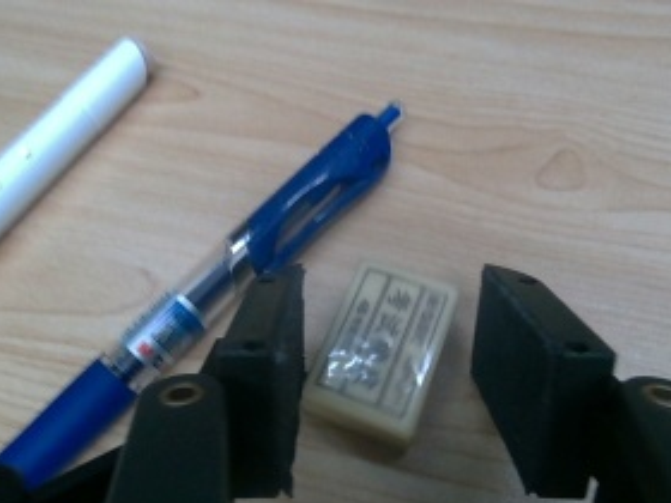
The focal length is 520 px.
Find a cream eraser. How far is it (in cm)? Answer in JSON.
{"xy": [372, 367], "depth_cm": 10.2}
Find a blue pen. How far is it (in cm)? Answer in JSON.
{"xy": [339, 176], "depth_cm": 12.6}
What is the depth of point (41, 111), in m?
0.155
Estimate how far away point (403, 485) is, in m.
0.100
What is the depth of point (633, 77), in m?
0.149
